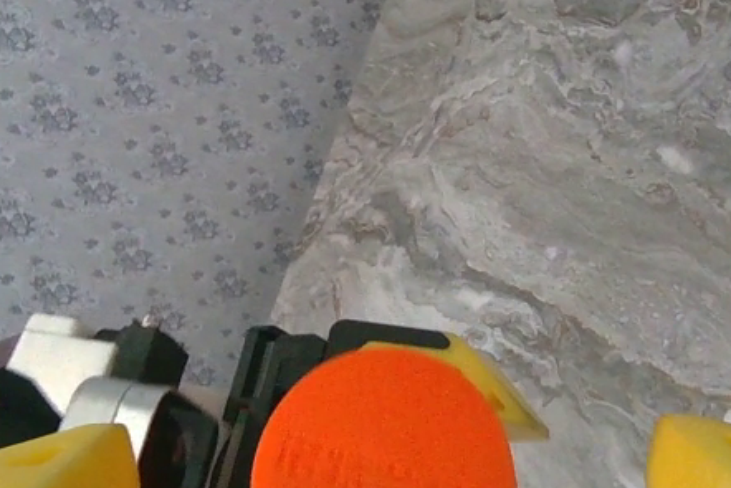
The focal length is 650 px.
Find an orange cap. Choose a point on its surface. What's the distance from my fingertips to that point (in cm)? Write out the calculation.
Where the fingertips would meet: pixel (391, 450), depth: about 9.3 cm
Orange cap: pixel (384, 487), depth: about 11.8 cm
Ahead = object depth - fingertip depth = 11.8 - 9.3 = 2.5 cm
Right of the fingertips: about -0.1 cm
Down from the fingertips: about 1.6 cm
Distance = sqrt(ahead^2 + right^2 + down^2) = sqrt(2.5^2 + (-0.1)^2 + 1.6^2) = 3.0 cm
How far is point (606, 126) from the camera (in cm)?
51.0
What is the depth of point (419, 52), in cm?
72.7
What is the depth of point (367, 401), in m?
0.126
